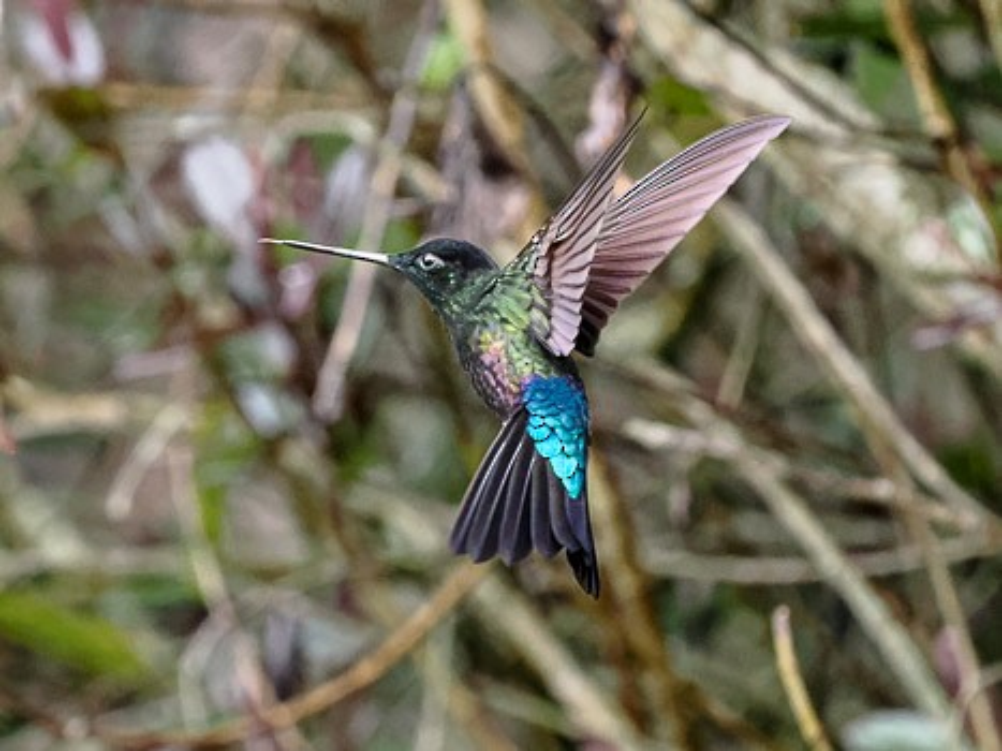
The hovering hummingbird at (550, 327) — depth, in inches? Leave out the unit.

21.2

